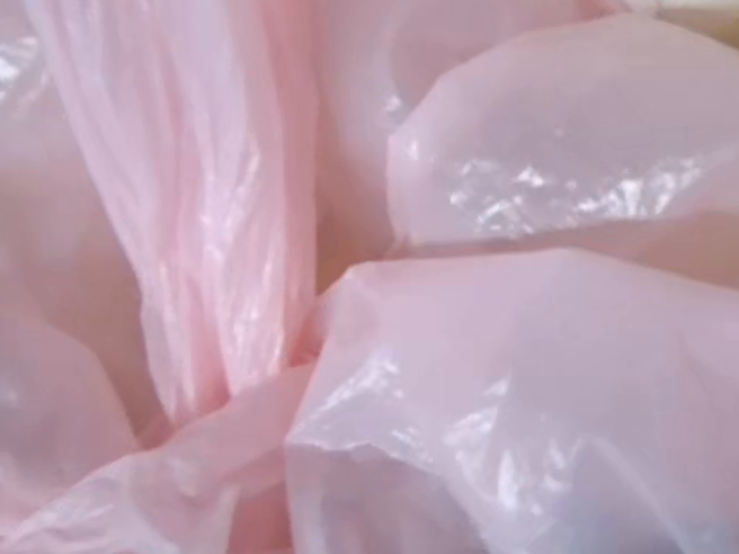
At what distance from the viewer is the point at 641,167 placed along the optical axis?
0.09m

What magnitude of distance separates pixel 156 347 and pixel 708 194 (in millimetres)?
72

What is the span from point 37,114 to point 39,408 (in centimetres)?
3.7

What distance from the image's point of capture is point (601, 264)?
0.08 m

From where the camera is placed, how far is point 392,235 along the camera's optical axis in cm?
11.0

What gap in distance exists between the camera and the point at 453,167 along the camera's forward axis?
0.310ft

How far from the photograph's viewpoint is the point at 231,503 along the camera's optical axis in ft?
0.33

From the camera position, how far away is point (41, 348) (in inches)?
4.61

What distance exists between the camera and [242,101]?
99mm

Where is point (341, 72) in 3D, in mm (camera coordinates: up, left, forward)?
(25, 2, 106)

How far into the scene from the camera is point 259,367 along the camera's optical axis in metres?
0.11

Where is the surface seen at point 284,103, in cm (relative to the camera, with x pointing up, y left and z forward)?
(2.0, 0.9, 10.1)

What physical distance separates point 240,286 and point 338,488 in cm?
2.7

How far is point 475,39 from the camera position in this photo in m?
0.10

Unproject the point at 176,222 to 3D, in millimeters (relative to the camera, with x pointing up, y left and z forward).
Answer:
(6, 21, 105)
